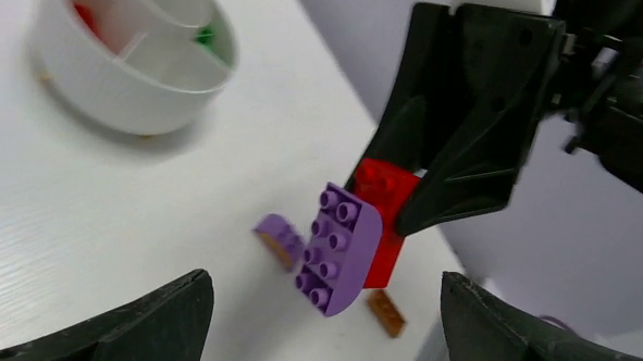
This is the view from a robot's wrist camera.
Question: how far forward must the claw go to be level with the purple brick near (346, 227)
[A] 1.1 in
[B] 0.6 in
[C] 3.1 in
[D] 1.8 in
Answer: D

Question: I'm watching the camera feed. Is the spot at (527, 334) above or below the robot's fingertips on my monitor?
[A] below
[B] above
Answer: A

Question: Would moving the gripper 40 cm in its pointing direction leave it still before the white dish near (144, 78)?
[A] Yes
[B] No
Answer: B

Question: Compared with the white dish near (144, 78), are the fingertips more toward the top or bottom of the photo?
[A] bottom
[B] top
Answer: A

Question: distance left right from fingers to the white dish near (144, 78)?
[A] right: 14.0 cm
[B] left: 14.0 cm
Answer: B

